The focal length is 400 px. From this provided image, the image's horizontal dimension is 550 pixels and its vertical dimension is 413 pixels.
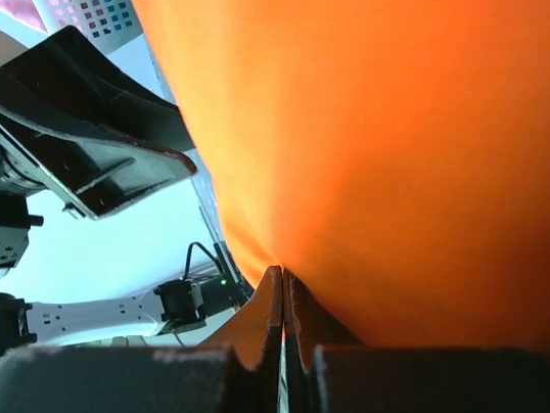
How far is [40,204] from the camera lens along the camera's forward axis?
82.3 cm

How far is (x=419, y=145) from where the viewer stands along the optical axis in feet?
0.268

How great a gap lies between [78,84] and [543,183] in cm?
28.0

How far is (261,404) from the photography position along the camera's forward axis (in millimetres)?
52

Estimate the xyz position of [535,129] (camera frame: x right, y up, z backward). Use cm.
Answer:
(4.3, 1.3, -6.5)

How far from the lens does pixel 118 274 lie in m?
0.998

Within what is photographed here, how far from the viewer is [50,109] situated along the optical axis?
0.774 ft

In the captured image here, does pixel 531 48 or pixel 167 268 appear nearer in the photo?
pixel 531 48

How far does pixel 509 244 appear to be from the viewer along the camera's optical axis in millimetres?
75

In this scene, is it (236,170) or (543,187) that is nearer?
(543,187)

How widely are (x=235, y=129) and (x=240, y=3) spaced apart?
0.040 metres

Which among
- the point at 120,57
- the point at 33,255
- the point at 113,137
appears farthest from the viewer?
the point at 33,255

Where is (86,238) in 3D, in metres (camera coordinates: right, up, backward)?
(-0.424, -0.073, -0.910)

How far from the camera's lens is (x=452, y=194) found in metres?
0.080

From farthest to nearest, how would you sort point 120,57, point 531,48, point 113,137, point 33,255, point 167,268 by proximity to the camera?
point 167,268, point 33,255, point 120,57, point 113,137, point 531,48

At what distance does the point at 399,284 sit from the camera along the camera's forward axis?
0.328 feet

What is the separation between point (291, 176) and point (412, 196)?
0.137 ft

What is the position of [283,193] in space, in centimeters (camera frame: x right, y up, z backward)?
(0.3, 0.4, -12.6)

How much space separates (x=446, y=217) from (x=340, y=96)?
0.119 feet

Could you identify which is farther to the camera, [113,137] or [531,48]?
[113,137]

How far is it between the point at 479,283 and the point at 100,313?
61.8cm

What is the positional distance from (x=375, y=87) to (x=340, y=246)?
0.151ft

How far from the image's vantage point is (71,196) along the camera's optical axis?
0.842 ft
